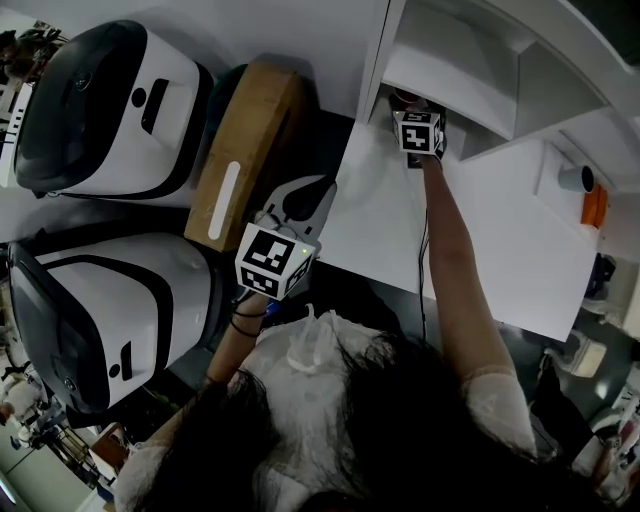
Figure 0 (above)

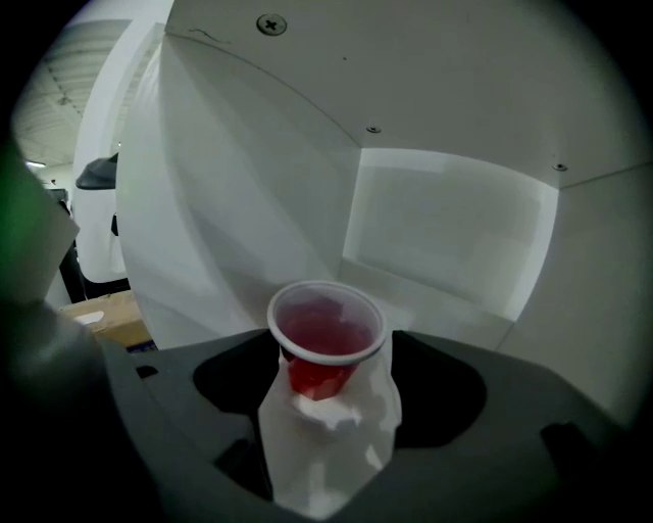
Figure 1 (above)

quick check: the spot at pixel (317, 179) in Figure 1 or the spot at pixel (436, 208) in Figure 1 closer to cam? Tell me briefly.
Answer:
The spot at pixel (317, 179) in Figure 1 is closer.
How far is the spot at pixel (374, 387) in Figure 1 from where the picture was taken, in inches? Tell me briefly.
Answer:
About 4.2 inches from the camera.
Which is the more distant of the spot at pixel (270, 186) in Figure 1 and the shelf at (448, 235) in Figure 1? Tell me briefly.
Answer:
The shelf at (448, 235) in Figure 1, it's more distant.
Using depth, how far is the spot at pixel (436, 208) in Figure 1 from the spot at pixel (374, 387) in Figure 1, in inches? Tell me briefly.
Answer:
approx 7.7 inches
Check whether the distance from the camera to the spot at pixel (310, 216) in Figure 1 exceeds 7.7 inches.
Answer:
No
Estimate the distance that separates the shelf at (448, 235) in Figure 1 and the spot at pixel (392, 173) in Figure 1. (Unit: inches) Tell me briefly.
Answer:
Around 4.0 inches, point to point.
